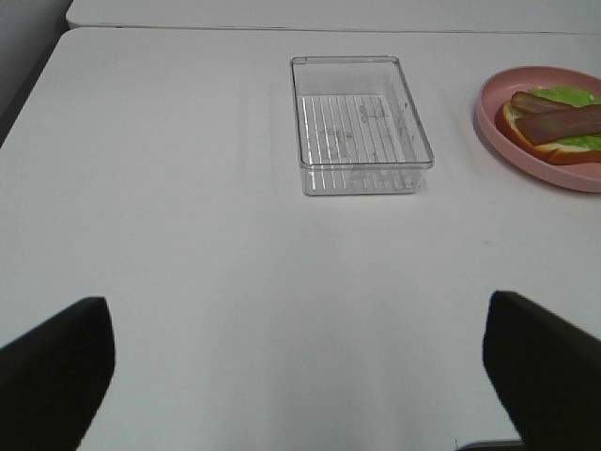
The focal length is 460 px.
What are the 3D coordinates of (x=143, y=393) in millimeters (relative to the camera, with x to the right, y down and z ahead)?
(-115, 140, 347)

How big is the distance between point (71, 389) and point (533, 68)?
0.644 m

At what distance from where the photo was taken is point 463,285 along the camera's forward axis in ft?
1.370

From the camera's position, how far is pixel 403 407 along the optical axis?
0.346m

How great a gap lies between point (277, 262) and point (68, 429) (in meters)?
0.328

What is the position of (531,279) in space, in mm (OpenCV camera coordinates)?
(211, 68, 424)

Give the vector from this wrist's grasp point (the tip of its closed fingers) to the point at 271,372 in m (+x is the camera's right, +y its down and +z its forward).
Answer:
(-0.020, 0.098, 0.238)

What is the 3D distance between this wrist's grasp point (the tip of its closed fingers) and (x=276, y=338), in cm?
26.8

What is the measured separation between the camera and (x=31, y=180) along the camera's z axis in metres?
0.480

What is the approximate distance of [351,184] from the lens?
1.562ft

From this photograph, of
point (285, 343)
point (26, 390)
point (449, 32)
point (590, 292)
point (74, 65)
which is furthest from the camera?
point (449, 32)

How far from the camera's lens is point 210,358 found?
36.5cm

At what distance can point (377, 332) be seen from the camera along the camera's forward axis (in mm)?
384

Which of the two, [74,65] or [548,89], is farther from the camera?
[74,65]

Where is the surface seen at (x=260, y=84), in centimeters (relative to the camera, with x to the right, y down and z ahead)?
(-4.9, -15.7, 60.3)

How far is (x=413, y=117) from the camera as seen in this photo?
50.7cm

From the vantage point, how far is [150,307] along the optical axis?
39.2cm

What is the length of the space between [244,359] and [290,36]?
1.593 ft

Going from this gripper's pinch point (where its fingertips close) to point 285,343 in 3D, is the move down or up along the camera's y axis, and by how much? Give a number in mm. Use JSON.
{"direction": "down", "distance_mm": 80}

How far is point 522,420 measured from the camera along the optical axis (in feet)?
0.345

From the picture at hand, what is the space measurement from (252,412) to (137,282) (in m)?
0.151

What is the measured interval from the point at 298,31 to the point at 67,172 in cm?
38.5

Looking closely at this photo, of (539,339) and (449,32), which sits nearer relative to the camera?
(539,339)

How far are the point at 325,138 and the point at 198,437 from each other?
1.111 feet

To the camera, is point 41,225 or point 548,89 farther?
point 548,89

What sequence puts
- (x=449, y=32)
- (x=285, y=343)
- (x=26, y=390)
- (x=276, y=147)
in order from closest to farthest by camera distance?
(x=26, y=390)
(x=285, y=343)
(x=276, y=147)
(x=449, y=32)

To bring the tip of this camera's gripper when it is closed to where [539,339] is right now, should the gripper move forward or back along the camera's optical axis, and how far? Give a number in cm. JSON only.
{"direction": "back", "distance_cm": 2.3}
